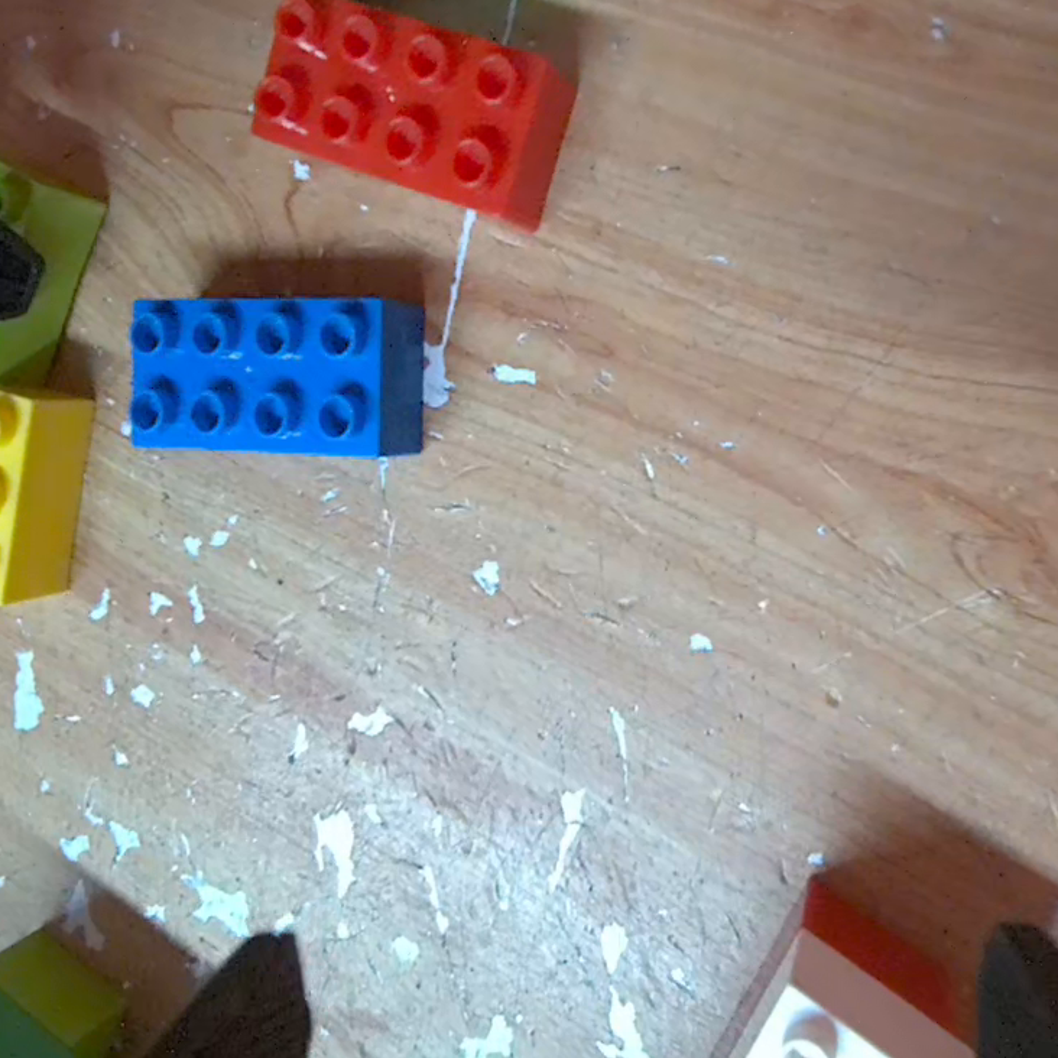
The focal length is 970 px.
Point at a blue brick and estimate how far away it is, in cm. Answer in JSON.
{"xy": [256, 375], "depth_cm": 21.8}
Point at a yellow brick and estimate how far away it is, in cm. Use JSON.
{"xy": [5, 441], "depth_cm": 24.0}
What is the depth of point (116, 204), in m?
0.253
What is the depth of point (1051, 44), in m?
0.190
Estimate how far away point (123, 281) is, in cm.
25.2
